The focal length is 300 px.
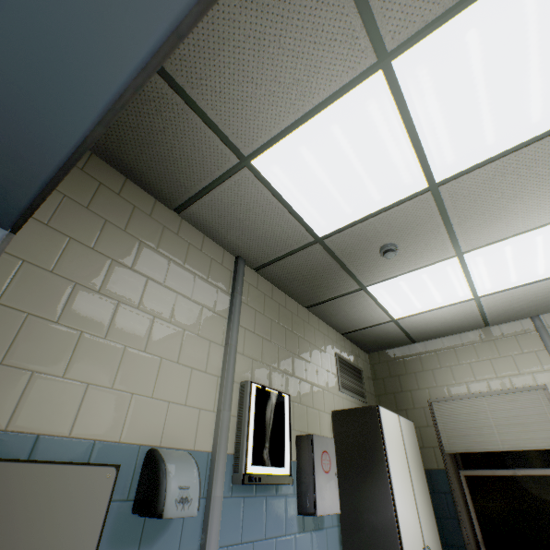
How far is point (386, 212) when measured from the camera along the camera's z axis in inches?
96.4

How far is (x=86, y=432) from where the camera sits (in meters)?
1.47

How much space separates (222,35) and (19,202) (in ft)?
4.26

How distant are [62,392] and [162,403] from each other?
0.56 m

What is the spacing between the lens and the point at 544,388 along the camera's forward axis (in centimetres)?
342

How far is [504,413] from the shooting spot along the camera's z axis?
3.54 metres

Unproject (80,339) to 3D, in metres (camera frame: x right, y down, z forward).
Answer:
(-1.04, 0.35, 1.60)

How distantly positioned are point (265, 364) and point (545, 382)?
349cm

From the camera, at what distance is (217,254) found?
9.05ft

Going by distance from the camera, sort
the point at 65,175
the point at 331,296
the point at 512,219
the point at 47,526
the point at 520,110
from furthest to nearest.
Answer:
the point at 331,296 > the point at 512,219 > the point at 520,110 > the point at 47,526 > the point at 65,175

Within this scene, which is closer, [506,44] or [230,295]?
[506,44]

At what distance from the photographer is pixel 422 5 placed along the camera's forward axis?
4.62 ft

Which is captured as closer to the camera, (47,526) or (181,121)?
(47,526)

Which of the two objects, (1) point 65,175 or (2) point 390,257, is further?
(2) point 390,257

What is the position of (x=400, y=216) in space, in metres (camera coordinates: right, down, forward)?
(1.05, -0.49, 2.48)

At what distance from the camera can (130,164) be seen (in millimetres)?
2140

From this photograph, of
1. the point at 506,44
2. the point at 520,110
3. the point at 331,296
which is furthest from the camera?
the point at 331,296

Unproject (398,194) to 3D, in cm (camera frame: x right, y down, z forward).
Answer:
(96, -63, 229)

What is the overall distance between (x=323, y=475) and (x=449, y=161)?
2.71 m

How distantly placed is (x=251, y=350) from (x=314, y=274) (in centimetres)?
107

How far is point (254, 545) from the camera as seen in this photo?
198 cm

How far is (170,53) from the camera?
0.57m

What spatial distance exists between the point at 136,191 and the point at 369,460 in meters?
3.21
